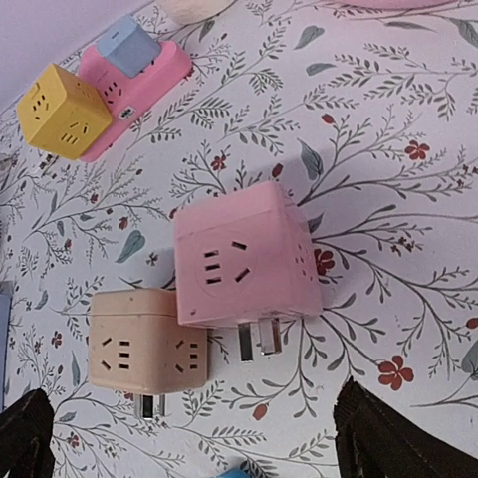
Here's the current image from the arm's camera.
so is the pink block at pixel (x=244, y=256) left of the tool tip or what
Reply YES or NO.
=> NO.
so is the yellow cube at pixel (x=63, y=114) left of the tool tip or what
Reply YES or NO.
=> YES.
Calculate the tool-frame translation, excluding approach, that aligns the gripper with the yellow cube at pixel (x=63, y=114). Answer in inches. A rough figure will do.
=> It's 4 in to the left and 3 in up in the gripper's frame.
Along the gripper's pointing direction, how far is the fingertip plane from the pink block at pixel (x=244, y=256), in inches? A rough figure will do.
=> Something like 3 in.
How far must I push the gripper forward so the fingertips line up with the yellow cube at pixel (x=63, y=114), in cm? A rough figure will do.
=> I'd say 21 cm.
